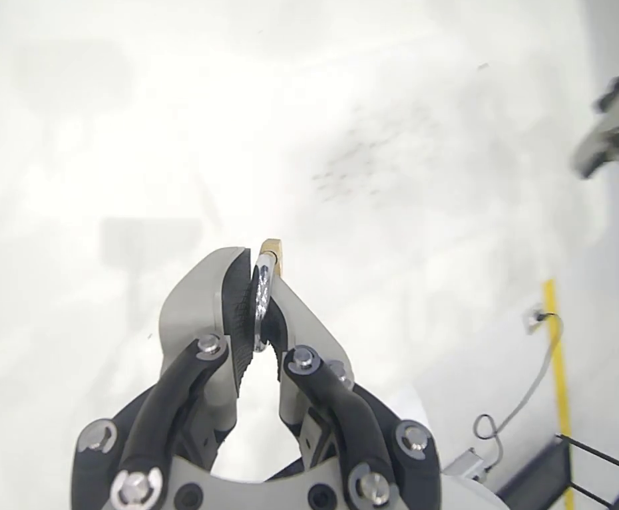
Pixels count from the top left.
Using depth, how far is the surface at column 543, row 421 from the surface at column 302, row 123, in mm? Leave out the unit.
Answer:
2232
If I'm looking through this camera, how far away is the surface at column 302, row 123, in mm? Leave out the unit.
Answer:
267
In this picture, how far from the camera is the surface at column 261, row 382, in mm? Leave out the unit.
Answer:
275
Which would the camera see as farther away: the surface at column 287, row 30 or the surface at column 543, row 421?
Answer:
surface at column 543, row 421
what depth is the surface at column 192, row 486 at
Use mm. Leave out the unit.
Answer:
56
